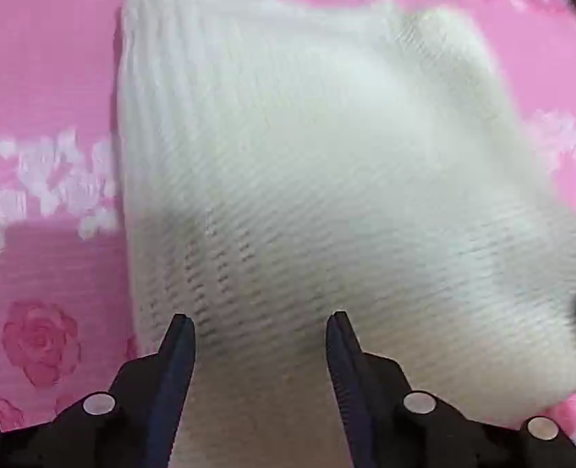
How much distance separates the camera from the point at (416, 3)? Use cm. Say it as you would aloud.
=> thirty-one centimetres
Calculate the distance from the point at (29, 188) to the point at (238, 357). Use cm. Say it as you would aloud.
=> eleven centimetres
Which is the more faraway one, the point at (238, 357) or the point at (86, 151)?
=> the point at (86, 151)
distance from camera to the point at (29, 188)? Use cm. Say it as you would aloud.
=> fifteen centimetres
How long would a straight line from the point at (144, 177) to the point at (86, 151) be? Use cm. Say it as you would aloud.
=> four centimetres
